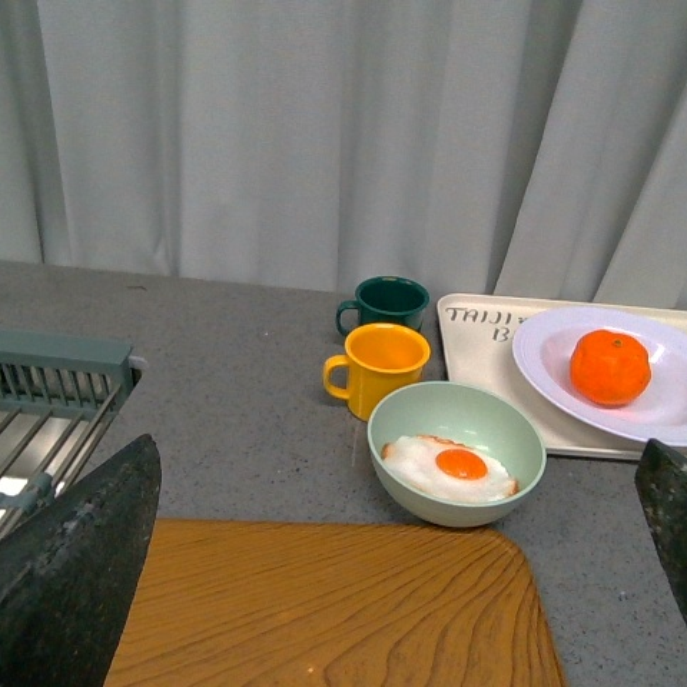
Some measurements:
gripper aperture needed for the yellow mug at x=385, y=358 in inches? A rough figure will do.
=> 3
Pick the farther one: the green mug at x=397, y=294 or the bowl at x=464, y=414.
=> green mug
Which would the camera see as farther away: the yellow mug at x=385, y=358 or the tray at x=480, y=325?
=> tray
